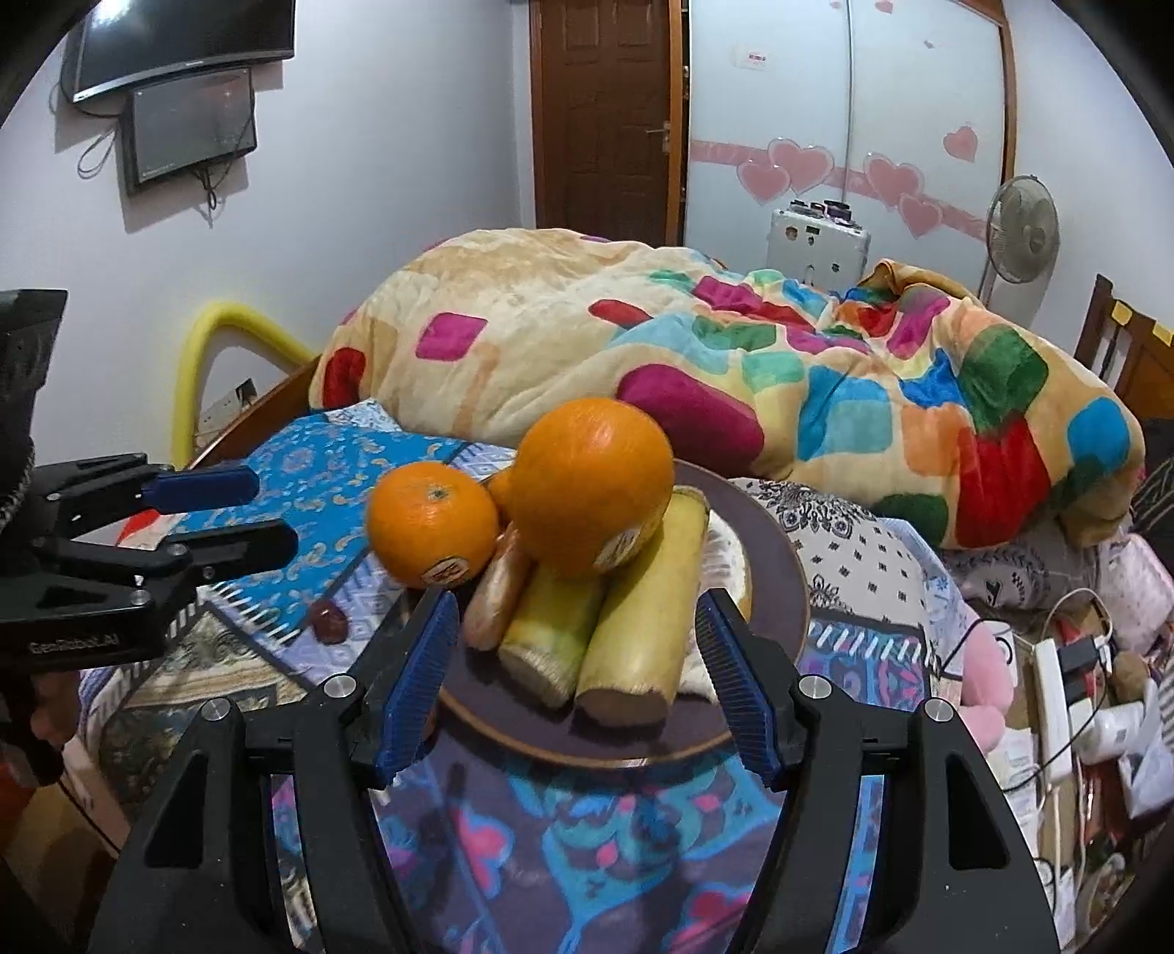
- How wide does the hand have to open to take the large orange at (593, 468)?
- 0.057 metres.
- nearer the camera? the multicolour blanket at (899, 398) or the large orange at (593, 468)
- The large orange.
- What's the distance to the brown plate at (478, 693) from the camera position?
- 0.165 metres.
